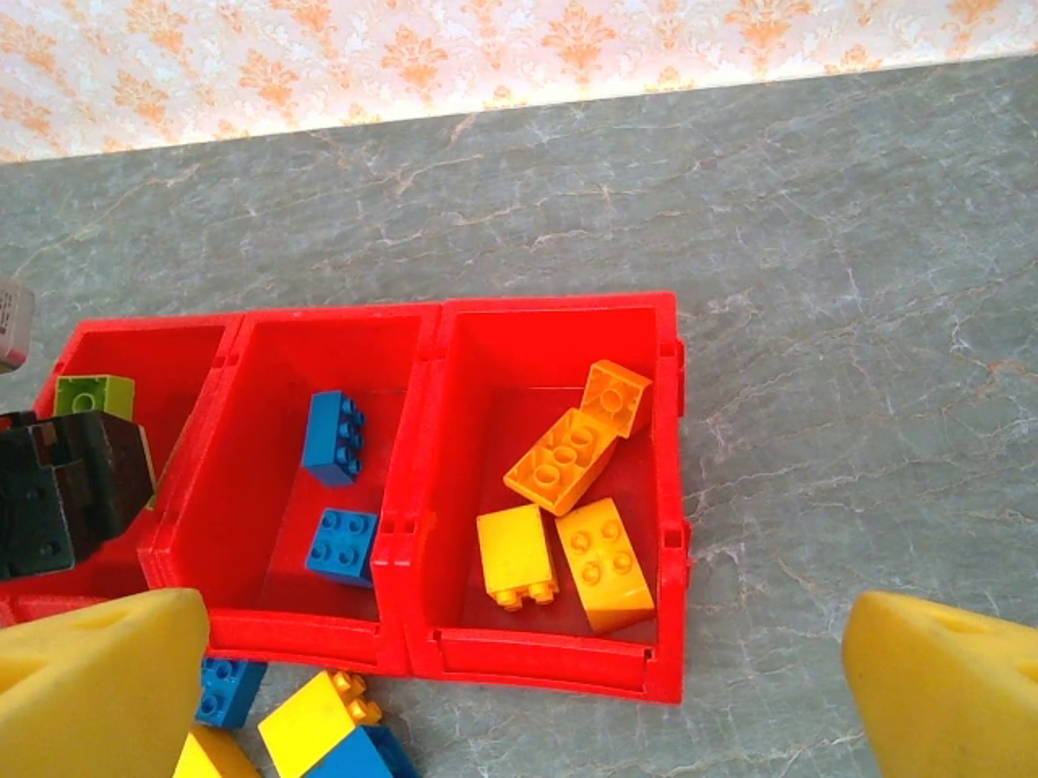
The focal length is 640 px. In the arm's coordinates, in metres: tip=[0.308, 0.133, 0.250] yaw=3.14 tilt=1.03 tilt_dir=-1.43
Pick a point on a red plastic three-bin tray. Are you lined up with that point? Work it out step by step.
Red plastic three-bin tray: pixel (459, 381)
Going straight down, the gripper lands at: (647, 728)
Offset right in the picture: about -0.075 m
Offset up in the picture: about 0.157 m
Picture right, in the arm's axes = (cos(yaw), sin(yaw)) = (cos(3.14), sin(3.14)) = (-1.000, 0.002)
Picture up, in the arm's axes = (-sin(yaw), cos(yaw)) = (-0.002, -1.000)
Move = offset right * picture right + offset up * picture up = -0.075 * (-1.000, 0.002) + 0.157 * (-0.002, -1.000) = (0.075, -0.157) m
Goal = tip + move = (0.308, 0.133) + (0.075, -0.157) = (0.383, -0.024) m
Distance to move = sqrt(0.075^2 + (-0.157)^2) = 0.174 m
Lined up (within 0.02 m)? 0.174 >= 0.02, so no
